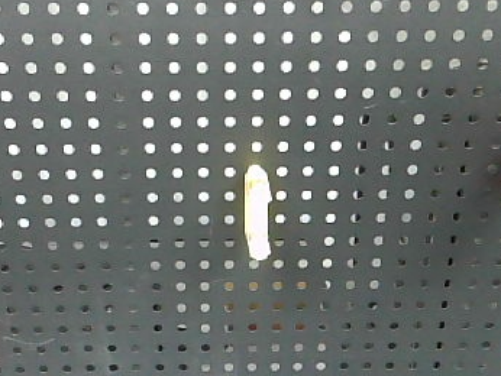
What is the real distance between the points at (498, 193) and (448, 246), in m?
0.045
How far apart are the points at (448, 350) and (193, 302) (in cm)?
17.7
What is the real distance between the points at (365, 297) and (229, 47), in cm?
18.3
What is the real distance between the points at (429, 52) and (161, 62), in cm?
15.1
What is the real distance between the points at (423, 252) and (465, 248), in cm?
2.8
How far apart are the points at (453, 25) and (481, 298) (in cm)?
18.0
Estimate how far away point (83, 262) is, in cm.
45.2
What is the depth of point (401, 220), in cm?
44.4
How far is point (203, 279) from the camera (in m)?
0.461
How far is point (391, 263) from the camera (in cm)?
45.6
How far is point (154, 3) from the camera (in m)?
0.383
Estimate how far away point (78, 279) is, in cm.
45.7
